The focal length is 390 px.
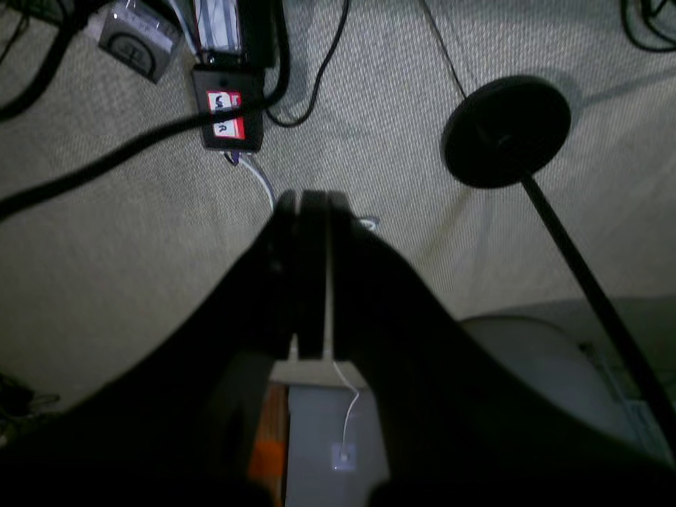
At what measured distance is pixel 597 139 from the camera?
0.457 metres

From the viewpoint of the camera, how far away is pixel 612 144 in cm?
46.2

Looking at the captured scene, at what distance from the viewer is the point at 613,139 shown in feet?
1.500

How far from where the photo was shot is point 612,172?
0.489 m
